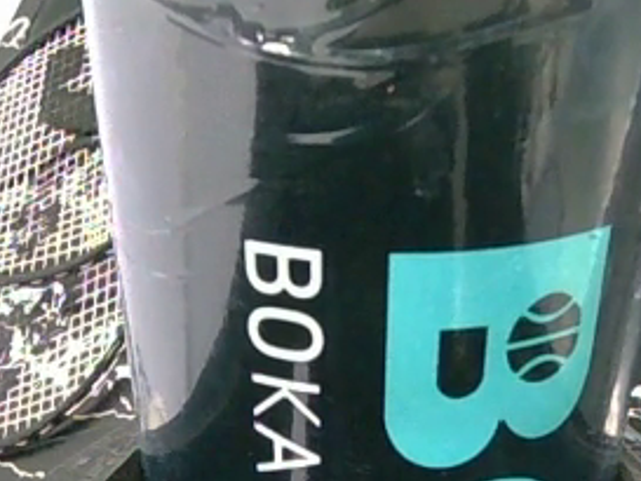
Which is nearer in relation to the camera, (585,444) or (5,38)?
(585,444)

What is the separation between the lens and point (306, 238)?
0.083 metres

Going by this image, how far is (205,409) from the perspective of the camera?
97 mm

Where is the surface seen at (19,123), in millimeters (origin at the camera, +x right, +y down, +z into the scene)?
(-195, -75, 623)

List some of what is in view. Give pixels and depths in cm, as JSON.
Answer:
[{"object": "shuttle tube", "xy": [386, 341], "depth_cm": 8.6}]

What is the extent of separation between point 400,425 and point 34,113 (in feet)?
1.867

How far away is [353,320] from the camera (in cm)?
8.6

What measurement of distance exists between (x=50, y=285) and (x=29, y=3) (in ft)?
0.941

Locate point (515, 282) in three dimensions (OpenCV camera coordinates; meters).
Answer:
(0.018, 0.004, 0.085)

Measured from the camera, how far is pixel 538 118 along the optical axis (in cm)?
7.9

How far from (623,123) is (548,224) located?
0.012m

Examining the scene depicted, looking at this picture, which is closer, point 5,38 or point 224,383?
point 224,383

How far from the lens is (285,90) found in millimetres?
78

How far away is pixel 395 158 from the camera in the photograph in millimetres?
79

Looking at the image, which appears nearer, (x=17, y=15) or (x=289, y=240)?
(x=289, y=240)

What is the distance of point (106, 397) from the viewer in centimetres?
49.2

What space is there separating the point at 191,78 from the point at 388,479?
4.4 centimetres

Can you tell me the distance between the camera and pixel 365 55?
0.075 metres
